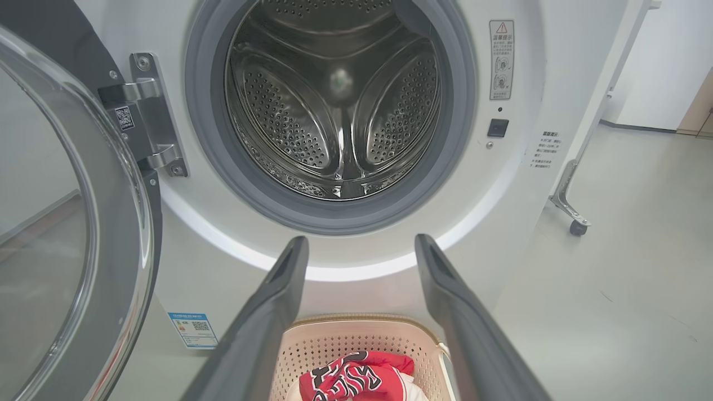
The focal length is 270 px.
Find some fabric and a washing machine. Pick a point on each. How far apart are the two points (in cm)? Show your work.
Fabric: at (362, 377), depth ≈ 31.2 cm
Washing machine: at (186, 117), depth ≈ 28.5 cm
Gap in the image plane ≈ 35.0 cm
Depth gap = 31.2 − 28.5 = 2.7 cm
Distance = √(gap in the image plane² + depth gap²) = √(35.0² + 2.7²) = 35.1 cm
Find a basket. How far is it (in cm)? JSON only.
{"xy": [323, 337], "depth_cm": 42.6}
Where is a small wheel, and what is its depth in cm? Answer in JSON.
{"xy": [577, 229], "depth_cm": 89.2}
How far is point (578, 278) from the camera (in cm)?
72.1
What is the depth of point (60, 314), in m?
0.189
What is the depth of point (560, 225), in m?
0.944
